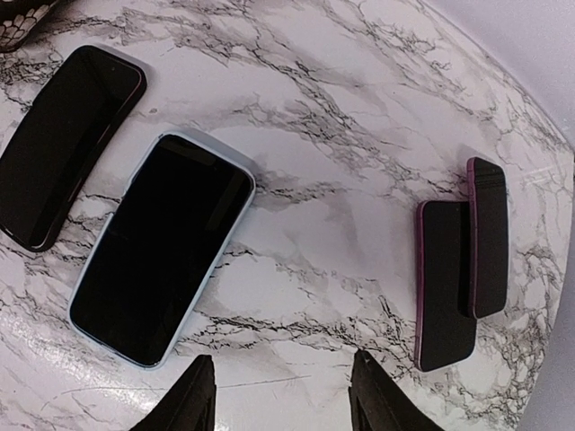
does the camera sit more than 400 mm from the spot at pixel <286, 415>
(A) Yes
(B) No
(B)
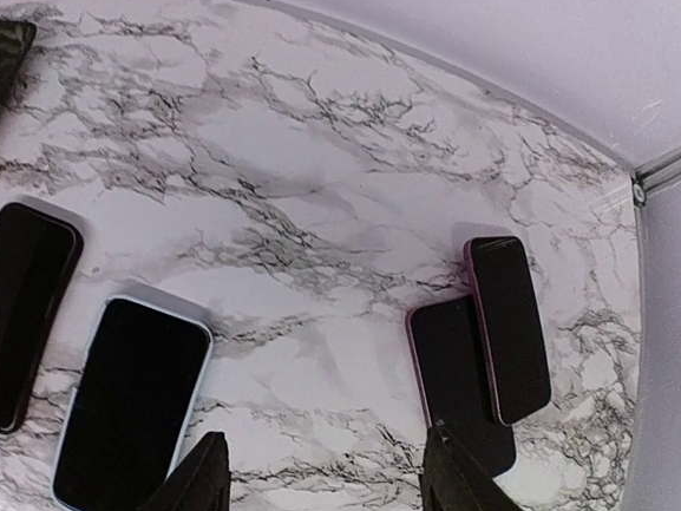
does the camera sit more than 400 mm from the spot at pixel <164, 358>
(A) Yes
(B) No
(B)
